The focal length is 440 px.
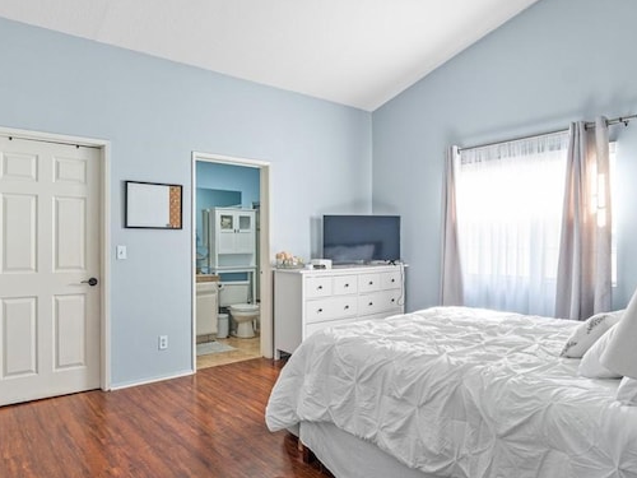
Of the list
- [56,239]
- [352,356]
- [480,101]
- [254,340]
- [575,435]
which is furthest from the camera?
[254,340]

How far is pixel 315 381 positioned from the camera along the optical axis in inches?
93.3

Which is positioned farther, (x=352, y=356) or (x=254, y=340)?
(x=254, y=340)

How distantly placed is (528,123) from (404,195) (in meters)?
1.53

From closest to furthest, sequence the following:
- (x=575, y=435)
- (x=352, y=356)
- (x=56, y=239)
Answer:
(x=575, y=435) < (x=352, y=356) < (x=56, y=239)

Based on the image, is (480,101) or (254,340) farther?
(254,340)

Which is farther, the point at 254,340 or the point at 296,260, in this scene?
the point at 254,340

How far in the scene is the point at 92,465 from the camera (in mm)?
2400

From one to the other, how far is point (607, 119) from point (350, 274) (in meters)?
2.58

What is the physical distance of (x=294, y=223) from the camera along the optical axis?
4.88 m

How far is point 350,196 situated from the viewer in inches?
214

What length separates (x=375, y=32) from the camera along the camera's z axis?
409 cm

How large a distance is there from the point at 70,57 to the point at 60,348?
2300 millimetres

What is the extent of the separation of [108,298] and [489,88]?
403 centimetres

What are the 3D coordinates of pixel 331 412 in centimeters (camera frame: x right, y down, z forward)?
(7, 87, 222)

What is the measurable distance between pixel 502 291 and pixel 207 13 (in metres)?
3.57

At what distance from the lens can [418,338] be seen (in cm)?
237

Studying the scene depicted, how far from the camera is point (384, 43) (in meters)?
4.28

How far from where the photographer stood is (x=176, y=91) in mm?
4028

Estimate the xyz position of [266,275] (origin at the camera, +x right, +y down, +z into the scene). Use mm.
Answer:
(-548, 392, 4704)

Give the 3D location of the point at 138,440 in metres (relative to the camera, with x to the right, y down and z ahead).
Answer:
(-1.11, 1.24, 2.72)

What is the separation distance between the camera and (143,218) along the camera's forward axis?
3.82 m

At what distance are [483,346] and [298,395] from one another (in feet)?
3.34
